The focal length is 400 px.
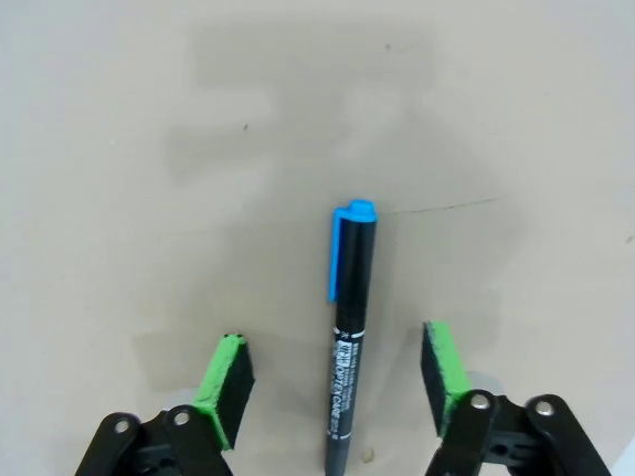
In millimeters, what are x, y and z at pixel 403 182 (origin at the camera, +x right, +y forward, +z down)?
(29, 133, -19)

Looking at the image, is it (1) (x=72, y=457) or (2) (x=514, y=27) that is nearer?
(2) (x=514, y=27)

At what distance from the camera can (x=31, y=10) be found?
9.7cm

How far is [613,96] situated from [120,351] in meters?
0.230

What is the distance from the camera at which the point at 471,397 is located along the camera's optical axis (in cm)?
9.3

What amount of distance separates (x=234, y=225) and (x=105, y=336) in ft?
0.233

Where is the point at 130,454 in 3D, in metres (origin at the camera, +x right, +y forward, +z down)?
(-0.047, 0.082, 0.053)

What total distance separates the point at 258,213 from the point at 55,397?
0.132 m

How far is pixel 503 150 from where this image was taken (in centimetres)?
13.3

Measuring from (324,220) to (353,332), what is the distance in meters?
0.040

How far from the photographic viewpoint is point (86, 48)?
0.348 ft

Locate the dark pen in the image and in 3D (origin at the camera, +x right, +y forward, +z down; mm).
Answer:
[346,334], at (10, 136, 33)

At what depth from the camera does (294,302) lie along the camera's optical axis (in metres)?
0.144

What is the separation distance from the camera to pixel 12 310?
132 millimetres

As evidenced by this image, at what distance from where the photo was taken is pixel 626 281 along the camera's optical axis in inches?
6.33

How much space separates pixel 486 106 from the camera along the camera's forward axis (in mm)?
127

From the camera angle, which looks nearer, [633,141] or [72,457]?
[633,141]

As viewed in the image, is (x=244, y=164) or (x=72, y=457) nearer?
(x=244, y=164)
